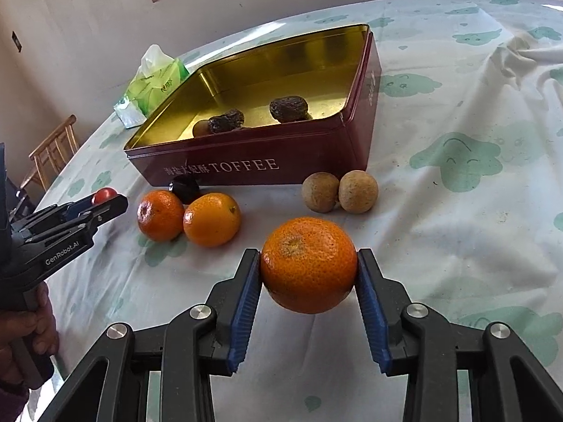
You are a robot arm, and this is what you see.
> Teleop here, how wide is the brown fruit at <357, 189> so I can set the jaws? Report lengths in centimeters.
2.2
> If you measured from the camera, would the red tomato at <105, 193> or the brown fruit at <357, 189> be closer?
brown fruit
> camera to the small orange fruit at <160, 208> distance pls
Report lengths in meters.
0.194
